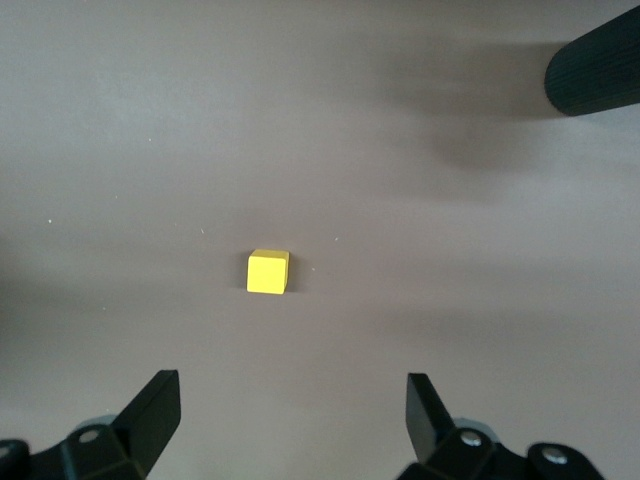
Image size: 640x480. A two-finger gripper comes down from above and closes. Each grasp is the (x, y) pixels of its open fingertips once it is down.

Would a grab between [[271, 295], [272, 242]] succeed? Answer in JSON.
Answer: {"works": true}

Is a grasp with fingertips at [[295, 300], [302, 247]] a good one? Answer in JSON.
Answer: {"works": false, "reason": "slips"}

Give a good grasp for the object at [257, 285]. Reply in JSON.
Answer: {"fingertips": [[244, 267], [294, 271]]}

